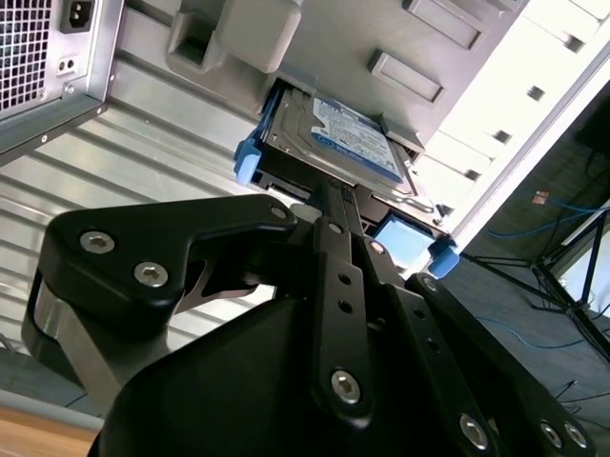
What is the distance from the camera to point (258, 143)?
0.17 meters

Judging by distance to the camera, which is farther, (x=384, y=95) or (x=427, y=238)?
(x=384, y=95)

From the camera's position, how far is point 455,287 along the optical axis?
144.7cm

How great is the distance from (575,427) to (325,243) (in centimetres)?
7.2

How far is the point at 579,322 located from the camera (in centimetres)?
103.4

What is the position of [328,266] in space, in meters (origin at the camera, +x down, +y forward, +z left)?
(0.010, 0.095, -0.006)

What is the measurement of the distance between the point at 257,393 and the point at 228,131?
11.29 inches

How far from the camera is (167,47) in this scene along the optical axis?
24.7 cm

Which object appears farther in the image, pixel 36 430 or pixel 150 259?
pixel 36 430

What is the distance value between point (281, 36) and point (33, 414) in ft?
3.20

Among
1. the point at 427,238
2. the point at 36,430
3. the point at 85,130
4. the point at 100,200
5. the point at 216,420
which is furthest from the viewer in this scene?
the point at 36,430

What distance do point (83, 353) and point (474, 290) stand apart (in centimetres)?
156.1

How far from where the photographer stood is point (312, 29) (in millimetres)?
272

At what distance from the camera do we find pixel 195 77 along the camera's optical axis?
29.6cm

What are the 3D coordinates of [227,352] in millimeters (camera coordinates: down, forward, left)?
(23, 69, 14)

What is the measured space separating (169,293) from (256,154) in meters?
0.10

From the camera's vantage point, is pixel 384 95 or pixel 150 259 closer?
pixel 150 259

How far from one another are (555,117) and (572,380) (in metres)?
1.89

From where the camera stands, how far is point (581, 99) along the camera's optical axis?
0.30 meters

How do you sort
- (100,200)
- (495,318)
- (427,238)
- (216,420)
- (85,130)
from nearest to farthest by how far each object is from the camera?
(216,420) → (427,238) → (85,130) → (100,200) → (495,318)

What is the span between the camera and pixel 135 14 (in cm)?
27.7

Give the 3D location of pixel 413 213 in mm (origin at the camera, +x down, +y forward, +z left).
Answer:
(-6, 184, -53)

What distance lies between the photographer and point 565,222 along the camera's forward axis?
128.1cm
